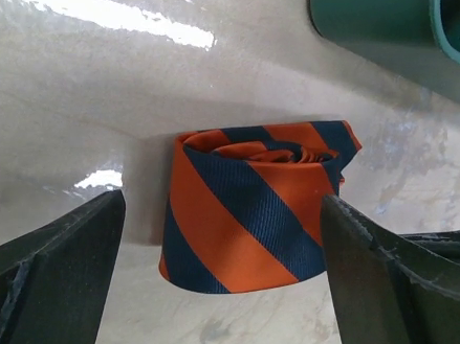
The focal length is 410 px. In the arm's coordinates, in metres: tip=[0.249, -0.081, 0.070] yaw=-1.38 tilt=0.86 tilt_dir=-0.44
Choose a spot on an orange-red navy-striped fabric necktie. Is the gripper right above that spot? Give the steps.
Orange-red navy-striped fabric necktie: pixel (248, 185)
Going straight down, the gripper lands at: (181, 178)
Error right in the image ~ 0.021 m
Error up in the image ~ -0.002 m
Image right, in the arm's axes = (cos(yaw), sin(yaw)) = (cos(-1.38), sin(-1.38)) = (0.190, -0.982)
Image up, in the arm's axes = (-sin(yaw), cos(yaw)) = (0.982, 0.190)
Move = error right * image right + error up * image up = 0.021 * (0.190, -0.982) + (-0.002) * (0.982, 0.190) = (0.002, -0.021) m
Goal = tip + move = (0.249, -0.081) + (0.002, -0.021) = (0.251, -0.102) m
Distance to move = sqrt(0.002**2 + (-0.021)**2) = 0.021 m
Lined up (within 0.02 m)? 0.021 >= 0.02, so no
